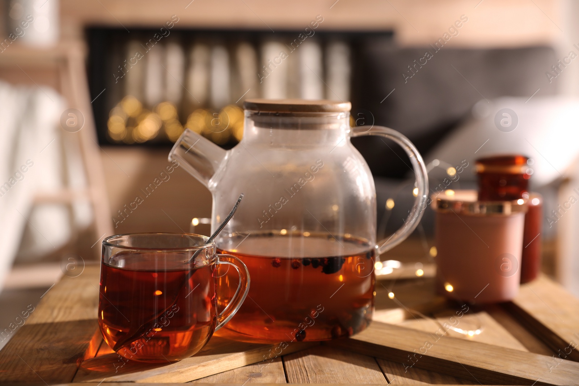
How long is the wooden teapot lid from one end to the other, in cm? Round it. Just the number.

8

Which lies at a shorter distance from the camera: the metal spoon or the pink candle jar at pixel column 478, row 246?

metal spoon

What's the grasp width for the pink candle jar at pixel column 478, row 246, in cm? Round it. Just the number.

8

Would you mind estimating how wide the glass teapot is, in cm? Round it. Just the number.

20

